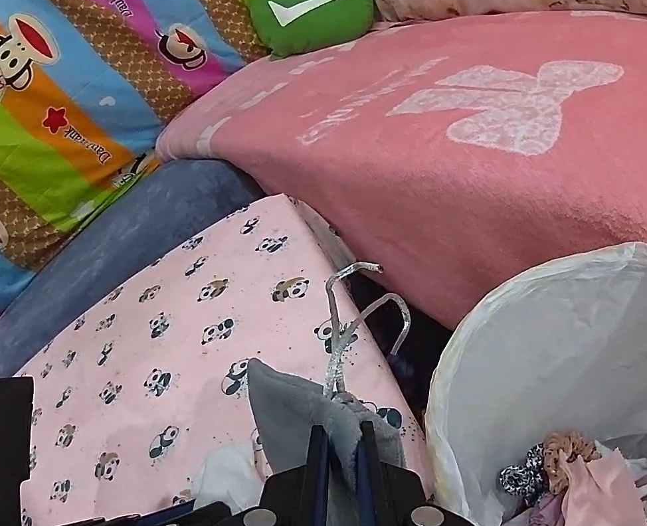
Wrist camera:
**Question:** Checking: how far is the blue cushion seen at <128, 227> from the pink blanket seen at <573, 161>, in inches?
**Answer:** about 31 inches

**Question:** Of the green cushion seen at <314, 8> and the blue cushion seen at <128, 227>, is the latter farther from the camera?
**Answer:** no

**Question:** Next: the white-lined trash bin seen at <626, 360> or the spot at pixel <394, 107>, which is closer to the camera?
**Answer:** the white-lined trash bin seen at <626, 360>

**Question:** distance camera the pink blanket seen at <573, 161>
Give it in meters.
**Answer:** about 0.27 meters

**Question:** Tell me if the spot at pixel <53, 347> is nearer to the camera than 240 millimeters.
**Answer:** no

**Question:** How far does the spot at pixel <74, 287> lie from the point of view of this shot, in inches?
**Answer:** about 27 inches

